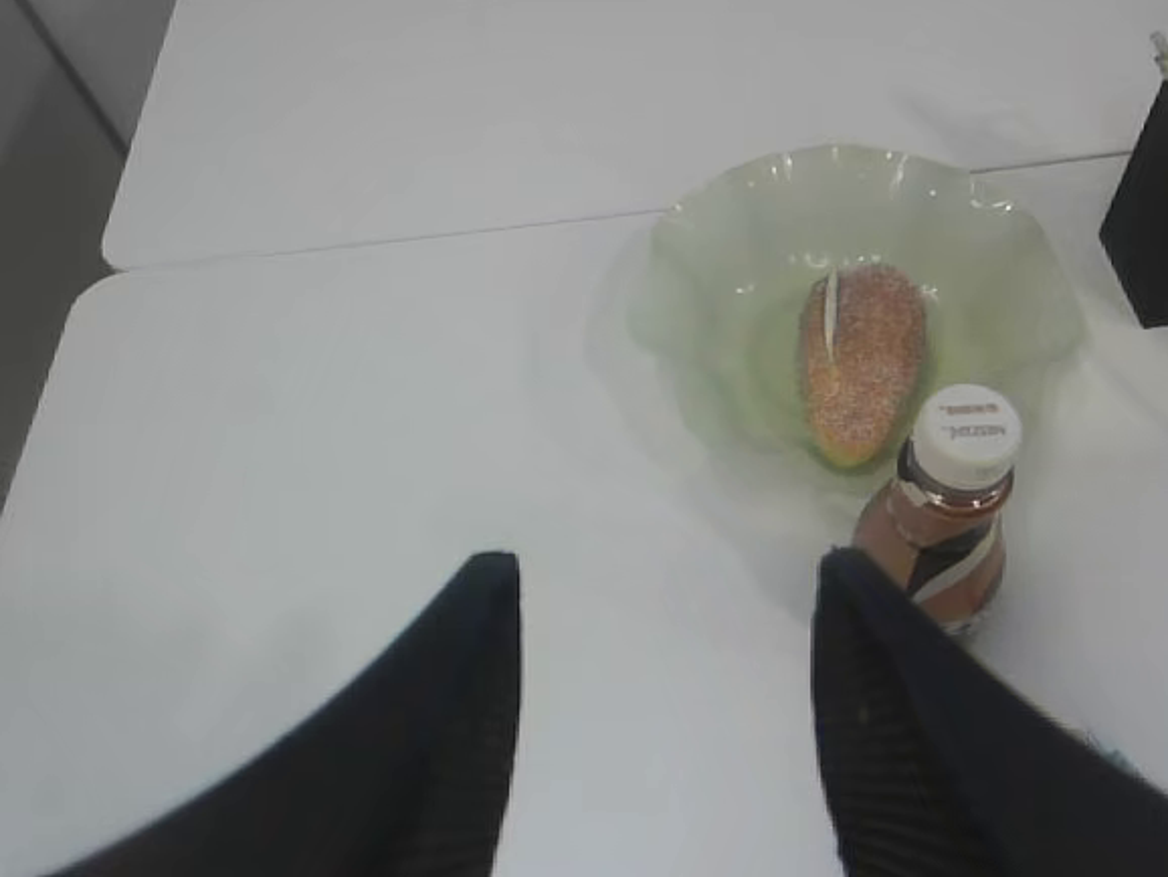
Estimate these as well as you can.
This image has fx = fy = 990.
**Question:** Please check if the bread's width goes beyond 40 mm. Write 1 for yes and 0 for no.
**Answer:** 1

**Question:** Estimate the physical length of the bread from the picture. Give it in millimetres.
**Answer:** 101 mm.

